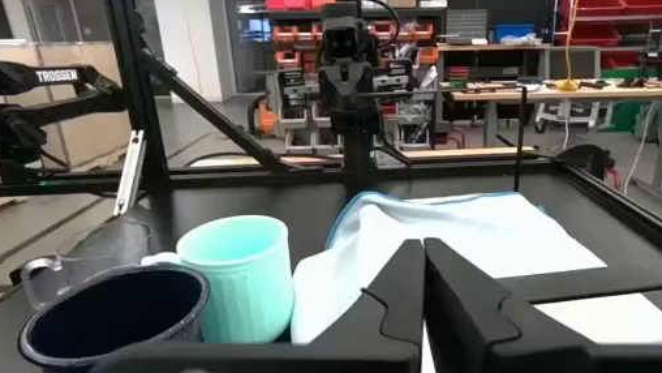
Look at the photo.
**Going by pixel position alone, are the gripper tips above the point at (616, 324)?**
Yes

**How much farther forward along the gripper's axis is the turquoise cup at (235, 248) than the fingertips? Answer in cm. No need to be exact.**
Approximately 23 cm

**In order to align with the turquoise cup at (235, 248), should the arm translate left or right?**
Left

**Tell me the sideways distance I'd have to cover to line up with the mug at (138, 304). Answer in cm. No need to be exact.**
Left: 19 cm

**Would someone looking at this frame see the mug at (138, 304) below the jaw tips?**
Yes

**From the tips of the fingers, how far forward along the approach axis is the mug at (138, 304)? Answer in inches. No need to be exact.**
Approximately 6 in

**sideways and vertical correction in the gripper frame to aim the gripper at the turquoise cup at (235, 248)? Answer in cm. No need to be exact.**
Left: 14 cm, down: 13 cm

